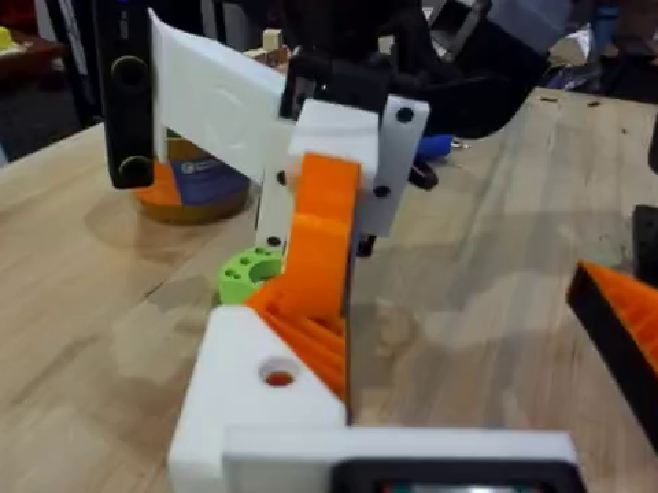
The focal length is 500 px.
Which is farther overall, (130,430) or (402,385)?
(402,385)

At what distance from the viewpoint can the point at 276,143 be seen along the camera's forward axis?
22.8 centimetres

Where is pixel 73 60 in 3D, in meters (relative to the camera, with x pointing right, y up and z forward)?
(-1.336, 0.972, 2.658)

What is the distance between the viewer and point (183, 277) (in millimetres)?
450

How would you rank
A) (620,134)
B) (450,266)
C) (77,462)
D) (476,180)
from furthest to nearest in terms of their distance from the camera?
(620,134), (476,180), (450,266), (77,462)

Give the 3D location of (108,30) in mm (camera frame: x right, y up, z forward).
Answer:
(-118, 116, 272)

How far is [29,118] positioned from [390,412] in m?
3.30

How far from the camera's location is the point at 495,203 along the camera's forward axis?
561 millimetres

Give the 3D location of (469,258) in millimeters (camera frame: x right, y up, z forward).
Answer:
(135, -11, 476)

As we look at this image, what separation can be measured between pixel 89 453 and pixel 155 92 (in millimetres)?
224

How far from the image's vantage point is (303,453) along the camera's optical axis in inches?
4.09

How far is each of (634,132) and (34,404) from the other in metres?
0.81

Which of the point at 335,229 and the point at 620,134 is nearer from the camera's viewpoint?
the point at 335,229

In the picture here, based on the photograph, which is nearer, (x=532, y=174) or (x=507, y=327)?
(x=507, y=327)

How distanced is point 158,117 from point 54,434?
21.1 cm

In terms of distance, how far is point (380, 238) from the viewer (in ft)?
1.64

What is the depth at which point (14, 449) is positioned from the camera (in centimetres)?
31.3

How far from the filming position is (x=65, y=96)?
328.1 cm

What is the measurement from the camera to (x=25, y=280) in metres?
0.45

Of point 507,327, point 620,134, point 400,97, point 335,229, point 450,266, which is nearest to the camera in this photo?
point 335,229

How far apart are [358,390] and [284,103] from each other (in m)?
0.21

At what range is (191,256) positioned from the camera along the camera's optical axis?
474 millimetres

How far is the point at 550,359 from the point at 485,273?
0.11 metres
